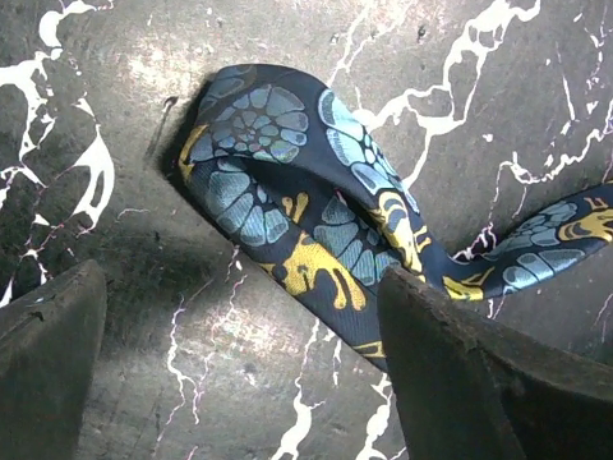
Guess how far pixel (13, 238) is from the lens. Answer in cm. 15.5
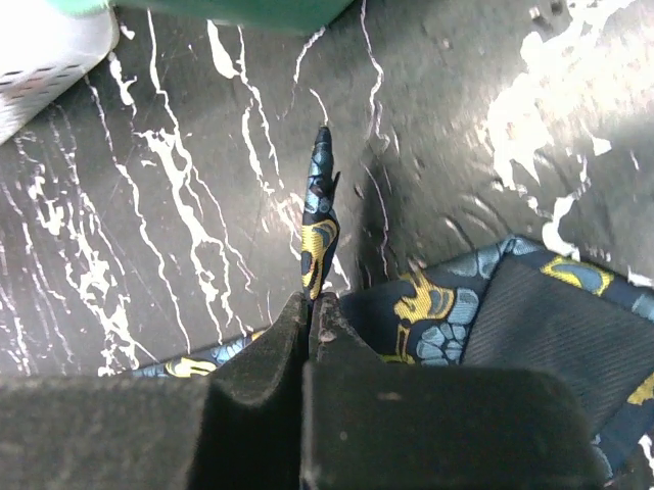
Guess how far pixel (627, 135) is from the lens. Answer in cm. 11.5
